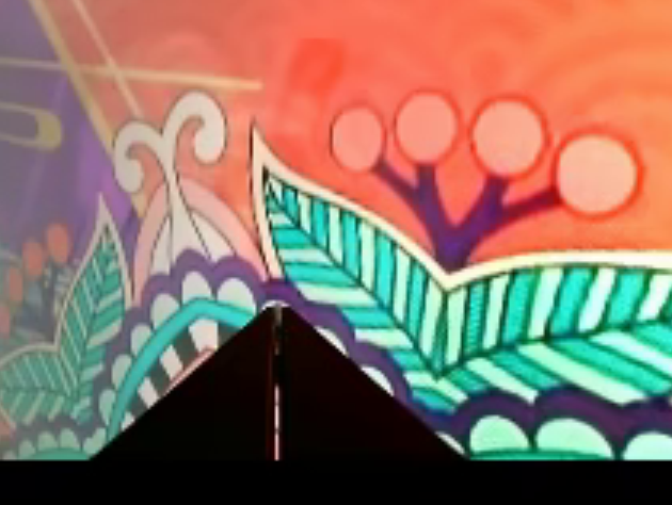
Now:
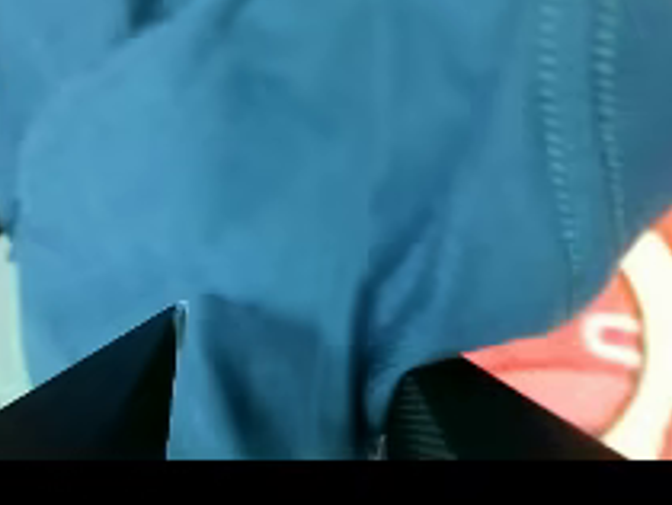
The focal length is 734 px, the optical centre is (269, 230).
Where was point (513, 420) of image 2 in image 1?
on the gripper
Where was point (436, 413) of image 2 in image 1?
on the gripper
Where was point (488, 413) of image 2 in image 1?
on the gripper
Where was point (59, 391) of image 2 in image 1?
on the gripper
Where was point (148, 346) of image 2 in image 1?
on the gripper
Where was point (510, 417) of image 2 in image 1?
on the gripper
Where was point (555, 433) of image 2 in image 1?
on the gripper
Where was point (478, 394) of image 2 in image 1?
on the gripper
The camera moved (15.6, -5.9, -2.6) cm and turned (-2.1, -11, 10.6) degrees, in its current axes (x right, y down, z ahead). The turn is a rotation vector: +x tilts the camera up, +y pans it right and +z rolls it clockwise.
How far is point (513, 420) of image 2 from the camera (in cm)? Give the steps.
Same point in image 1: it moves with the camera, so can't triangulate
Depth by eye ≈ 13.3 cm
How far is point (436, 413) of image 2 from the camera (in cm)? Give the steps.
Same point in image 1: it moves with the camera, so can't triangulate
Depth by eye ≈ 14.6 cm
